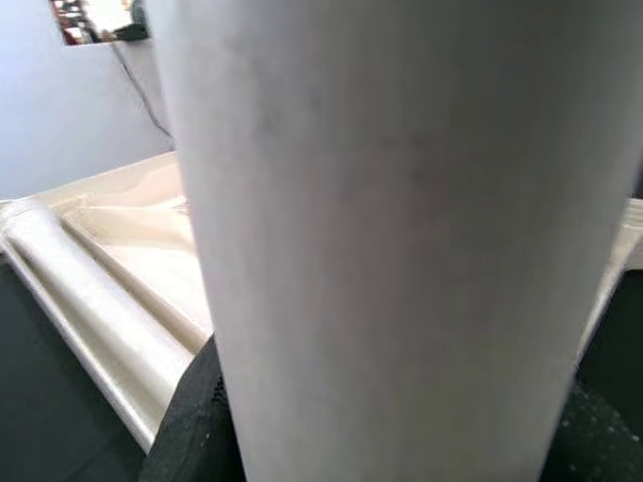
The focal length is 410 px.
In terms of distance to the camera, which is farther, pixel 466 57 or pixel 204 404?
pixel 204 404

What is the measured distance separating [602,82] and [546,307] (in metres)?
0.025

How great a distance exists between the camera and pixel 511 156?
0.125 feet

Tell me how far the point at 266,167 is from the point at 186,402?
0.041m

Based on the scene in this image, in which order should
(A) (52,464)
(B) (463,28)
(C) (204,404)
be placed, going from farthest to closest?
1. (A) (52,464)
2. (C) (204,404)
3. (B) (463,28)

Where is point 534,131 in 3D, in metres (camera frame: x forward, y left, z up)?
(0.037, -0.020, 0.010)

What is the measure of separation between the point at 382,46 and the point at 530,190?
20 millimetres

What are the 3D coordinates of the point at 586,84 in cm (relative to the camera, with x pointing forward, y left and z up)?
(3.6, -2.4, 1.4)

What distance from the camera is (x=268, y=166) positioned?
0.138 feet

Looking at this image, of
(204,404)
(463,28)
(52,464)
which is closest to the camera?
(463,28)

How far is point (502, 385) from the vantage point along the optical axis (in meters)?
0.052

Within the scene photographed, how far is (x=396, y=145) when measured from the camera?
0.038 meters

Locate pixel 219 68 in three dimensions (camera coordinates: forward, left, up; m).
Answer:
(0.040, 0.010, 0.017)

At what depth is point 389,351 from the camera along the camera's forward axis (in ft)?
0.157

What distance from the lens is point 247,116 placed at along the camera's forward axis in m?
0.041

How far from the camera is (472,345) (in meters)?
0.048

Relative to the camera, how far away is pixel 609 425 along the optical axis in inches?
2.44

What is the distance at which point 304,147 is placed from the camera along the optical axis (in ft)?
0.131
